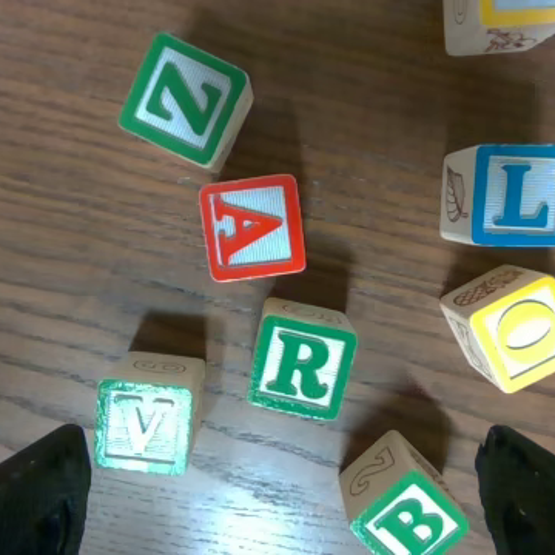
Prompt: How far forward must the end effector still travel before its fingertips draw level with the light-wood cube at (407,518)? I need it in mm. Return JSON.
Response: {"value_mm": 41}

Prompt: how much left or right till im lined up with the light-wood cube at (407,518)
I need it in mm. Return JSON. Positive means right.
Response: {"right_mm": 43}

